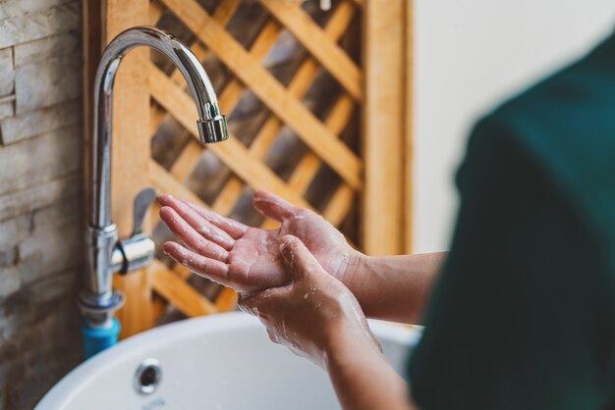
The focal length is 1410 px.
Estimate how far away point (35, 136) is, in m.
1.33
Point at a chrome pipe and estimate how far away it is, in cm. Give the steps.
Position in the image: (102, 152)
Endpoints: (84, 311), (167, 34)
Apparent span = sqrt((167 - 84)^2 + (311 - 34)^2) = 289 px
Actual span: about 26.1 cm
Depth = focal length * actual span / apparent span = 1410 * 26.1 / 289 = 127.3 cm
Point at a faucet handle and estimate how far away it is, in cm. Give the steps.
Position in the image: (138, 240)
Endpoints: (127, 273), (148, 187)
Apparent span = sqrt((148 - 127)^2 + (273 - 187)^2) = 89 px
Actual span: about 8.5 cm
Depth = focal length * actual span / apparent span = 1410 * 8.5 / 89 = 134.7 cm
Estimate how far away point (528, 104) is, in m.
0.81
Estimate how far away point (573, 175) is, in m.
0.79
